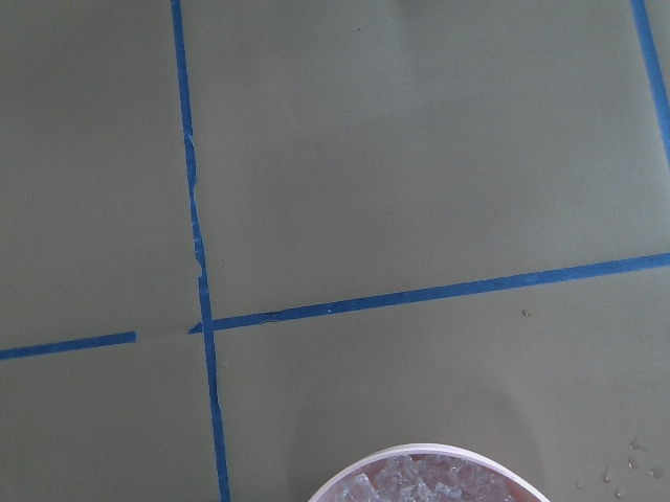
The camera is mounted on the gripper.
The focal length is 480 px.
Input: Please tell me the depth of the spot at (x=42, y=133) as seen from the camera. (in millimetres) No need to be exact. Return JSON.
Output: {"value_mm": 497}
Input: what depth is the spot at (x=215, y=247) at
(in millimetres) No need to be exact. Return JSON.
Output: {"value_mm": 449}
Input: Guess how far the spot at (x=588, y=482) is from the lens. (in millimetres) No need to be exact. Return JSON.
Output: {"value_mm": 371}
